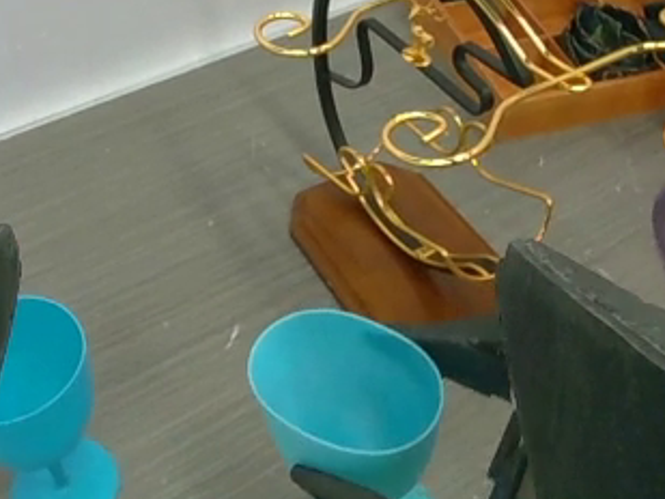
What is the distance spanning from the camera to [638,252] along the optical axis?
29.01 inches

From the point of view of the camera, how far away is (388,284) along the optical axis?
689 mm

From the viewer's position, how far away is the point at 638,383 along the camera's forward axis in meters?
0.10

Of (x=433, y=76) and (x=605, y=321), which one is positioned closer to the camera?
(x=605, y=321)

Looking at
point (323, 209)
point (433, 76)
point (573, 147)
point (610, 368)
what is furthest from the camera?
point (573, 147)

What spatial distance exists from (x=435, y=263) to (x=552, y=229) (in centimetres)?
14.3

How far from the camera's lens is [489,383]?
0.41m

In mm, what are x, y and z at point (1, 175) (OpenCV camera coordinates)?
(-317, -70, 782)

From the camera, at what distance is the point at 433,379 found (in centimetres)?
40.7

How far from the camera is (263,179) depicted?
786mm

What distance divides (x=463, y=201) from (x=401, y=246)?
10.7cm

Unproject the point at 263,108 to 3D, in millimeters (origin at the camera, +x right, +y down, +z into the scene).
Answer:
(-71, -144, 851)

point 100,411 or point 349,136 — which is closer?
point 100,411

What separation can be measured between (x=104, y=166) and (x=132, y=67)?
0.14m

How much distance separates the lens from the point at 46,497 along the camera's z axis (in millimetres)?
578

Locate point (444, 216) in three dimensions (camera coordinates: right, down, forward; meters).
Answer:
(0.096, -0.030, 0.739)

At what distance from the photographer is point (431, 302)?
678 mm

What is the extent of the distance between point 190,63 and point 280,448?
0.59 metres

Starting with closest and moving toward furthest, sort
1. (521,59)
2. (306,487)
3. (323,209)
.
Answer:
(306,487), (521,59), (323,209)

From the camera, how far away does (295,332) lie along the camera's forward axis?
425 millimetres

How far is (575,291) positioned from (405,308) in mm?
557

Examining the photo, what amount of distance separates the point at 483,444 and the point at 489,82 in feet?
0.84

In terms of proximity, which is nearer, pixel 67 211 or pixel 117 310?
pixel 117 310
